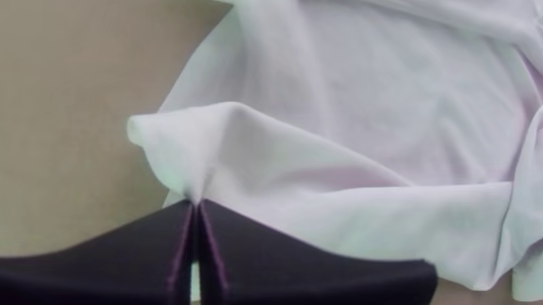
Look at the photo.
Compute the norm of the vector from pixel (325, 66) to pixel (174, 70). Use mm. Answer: 97 mm
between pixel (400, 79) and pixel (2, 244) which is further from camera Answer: pixel (400, 79)
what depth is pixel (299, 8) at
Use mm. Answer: 222 mm
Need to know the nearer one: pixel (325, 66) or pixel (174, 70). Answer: pixel (174, 70)
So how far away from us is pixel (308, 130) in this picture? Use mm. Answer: 204 mm
